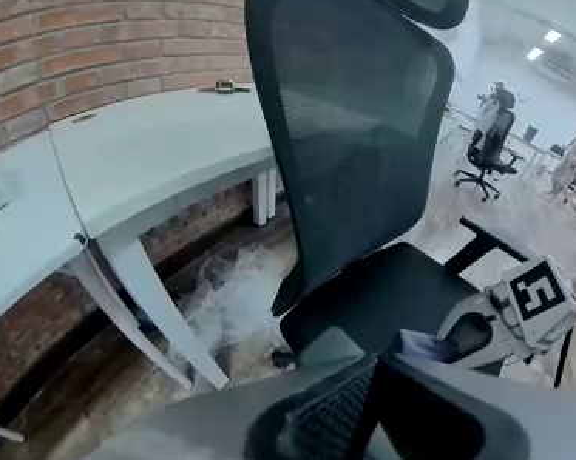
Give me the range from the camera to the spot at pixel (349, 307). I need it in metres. 0.499 metres from the camera.
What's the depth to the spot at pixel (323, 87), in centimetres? I'd say 27.4 centimetres.
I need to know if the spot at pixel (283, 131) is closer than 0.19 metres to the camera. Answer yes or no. No
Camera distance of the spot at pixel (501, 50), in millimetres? 2723 millimetres, roughly.
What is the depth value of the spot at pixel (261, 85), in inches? Depth: 9.5 inches.
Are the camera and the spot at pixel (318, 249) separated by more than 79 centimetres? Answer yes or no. No
